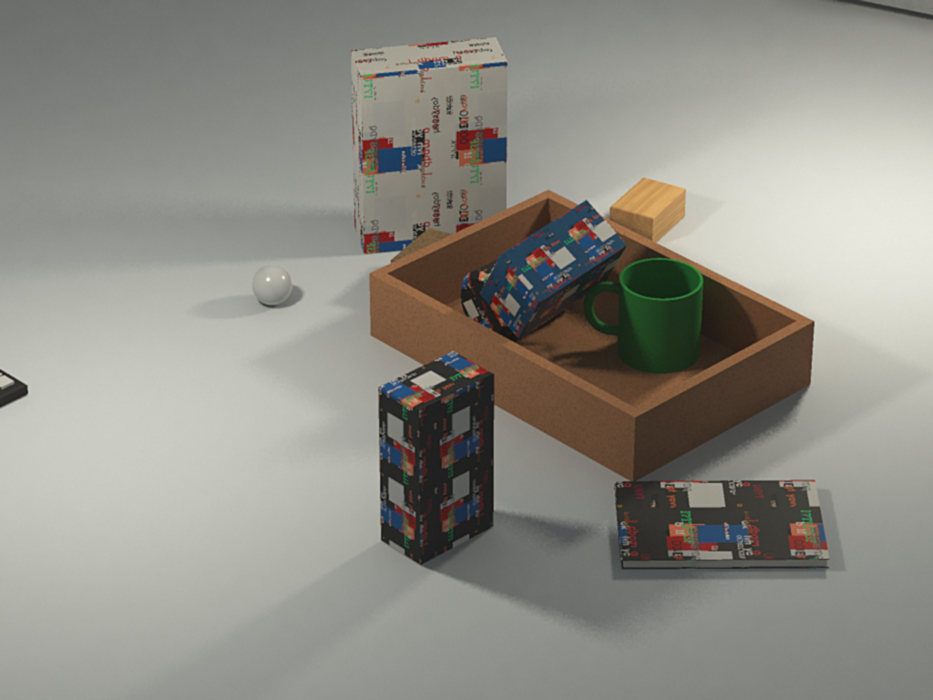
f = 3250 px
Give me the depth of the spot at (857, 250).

3.55 meters

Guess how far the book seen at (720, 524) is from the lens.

3.08 meters

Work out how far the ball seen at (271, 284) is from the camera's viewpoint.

3.42 meters

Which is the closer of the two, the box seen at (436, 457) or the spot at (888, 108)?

the box seen at (436, 457)

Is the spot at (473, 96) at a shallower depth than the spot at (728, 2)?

yes

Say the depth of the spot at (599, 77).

3.90 meters

